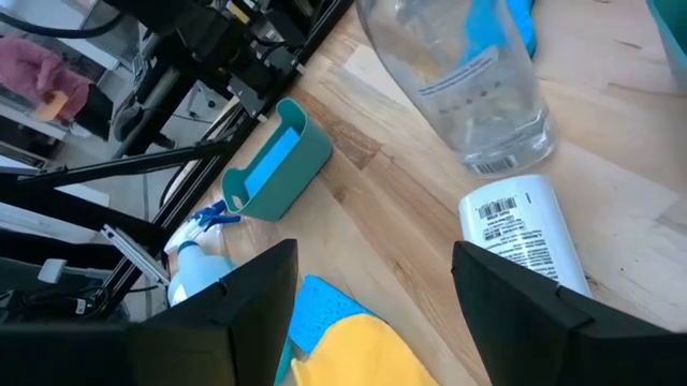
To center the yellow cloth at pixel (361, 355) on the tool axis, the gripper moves 0.4 cm to the right and 16.5 cm down.
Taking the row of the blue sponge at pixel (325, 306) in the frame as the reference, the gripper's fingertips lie above it.
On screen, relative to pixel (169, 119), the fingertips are lower.
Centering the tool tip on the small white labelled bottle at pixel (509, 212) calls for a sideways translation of 10.2 cm to the right.
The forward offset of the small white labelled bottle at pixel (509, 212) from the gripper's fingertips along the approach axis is 12.2 cm.
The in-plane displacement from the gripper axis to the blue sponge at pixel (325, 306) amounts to 2.8 cm to the left and 16.2 cm down.
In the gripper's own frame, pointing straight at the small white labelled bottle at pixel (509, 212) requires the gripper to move down.
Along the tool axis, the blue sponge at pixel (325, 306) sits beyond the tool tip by 18.0 cm.
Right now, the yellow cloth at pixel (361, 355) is 20.6 cm from the gripper tips.
